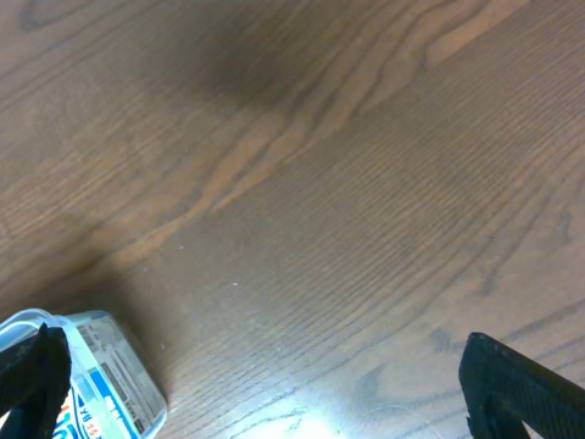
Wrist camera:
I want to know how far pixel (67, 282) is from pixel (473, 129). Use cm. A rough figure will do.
37
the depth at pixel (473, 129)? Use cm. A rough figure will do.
34
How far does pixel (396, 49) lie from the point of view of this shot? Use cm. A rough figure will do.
35
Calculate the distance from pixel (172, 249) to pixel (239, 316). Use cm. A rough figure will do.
8
